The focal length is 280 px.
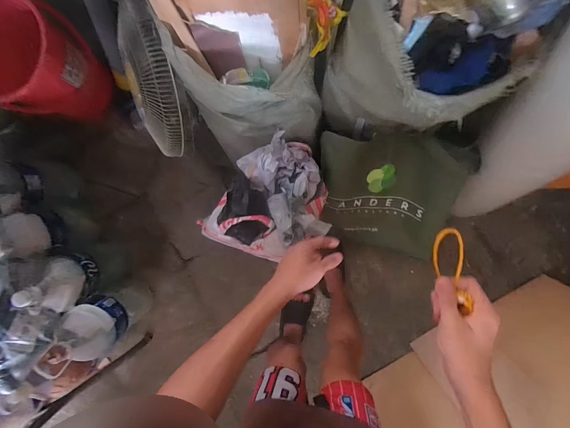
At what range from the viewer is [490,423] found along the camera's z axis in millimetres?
282

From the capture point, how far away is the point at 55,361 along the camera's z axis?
2.499 feet

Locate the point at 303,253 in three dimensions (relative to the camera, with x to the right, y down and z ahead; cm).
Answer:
(2.8, 6.0, 43.0)

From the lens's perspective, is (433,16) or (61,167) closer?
(433,16)

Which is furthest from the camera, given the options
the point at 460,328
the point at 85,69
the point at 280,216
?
the point at 85,69

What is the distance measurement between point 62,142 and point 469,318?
4.635ft

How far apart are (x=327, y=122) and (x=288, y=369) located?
2.031 feet

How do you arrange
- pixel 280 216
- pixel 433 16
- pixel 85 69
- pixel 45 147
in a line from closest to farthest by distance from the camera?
pixel 433 16 → pixel 280 216 → pixel 85 69 → pixel 45 147

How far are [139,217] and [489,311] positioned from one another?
1193 mm

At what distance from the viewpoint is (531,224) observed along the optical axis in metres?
1.077

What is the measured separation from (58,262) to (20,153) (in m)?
0.432

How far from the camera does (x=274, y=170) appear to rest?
0.699 m

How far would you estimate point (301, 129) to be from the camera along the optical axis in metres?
0.760

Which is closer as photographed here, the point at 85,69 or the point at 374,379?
the point at 85,69

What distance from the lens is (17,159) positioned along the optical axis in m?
0.974

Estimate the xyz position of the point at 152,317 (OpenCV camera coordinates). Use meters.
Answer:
(-0.559, 0.434, 1.183)

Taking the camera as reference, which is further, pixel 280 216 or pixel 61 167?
pixel 61 167

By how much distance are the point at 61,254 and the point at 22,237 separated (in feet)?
0.423

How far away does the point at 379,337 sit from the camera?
3.711 ft

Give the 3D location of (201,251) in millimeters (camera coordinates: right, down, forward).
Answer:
(-353, 160, 1185)

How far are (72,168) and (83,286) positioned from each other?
1.884ft

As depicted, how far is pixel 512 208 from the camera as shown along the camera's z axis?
3.465 ft

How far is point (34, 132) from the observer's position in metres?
1.033
